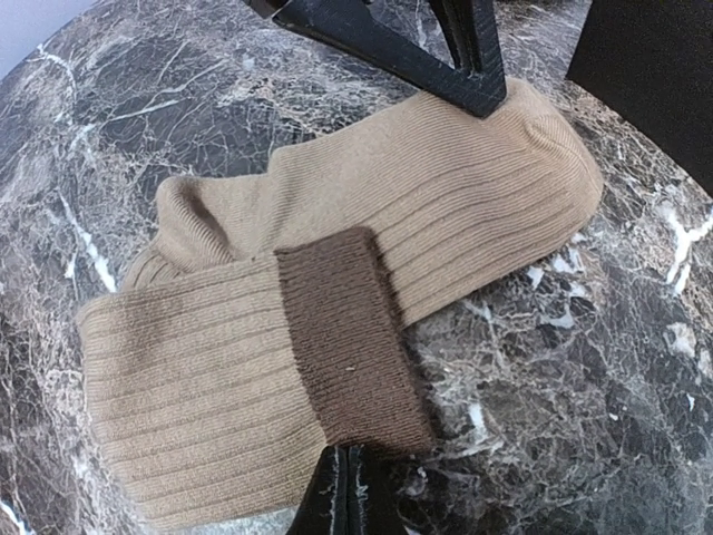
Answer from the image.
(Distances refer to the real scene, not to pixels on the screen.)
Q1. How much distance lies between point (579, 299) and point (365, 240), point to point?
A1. 72 mm

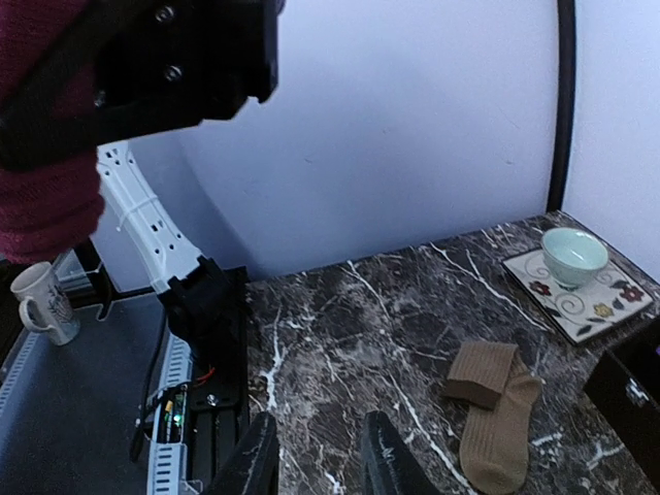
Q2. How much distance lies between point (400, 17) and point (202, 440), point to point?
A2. 677 mm

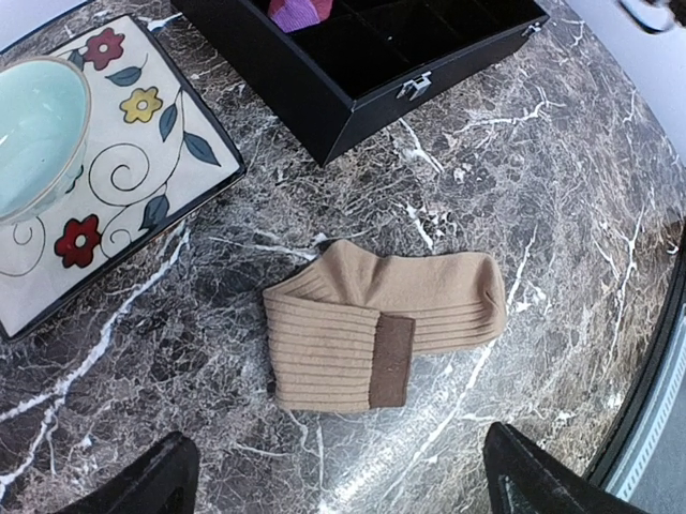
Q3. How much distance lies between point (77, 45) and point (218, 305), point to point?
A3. 261 mm

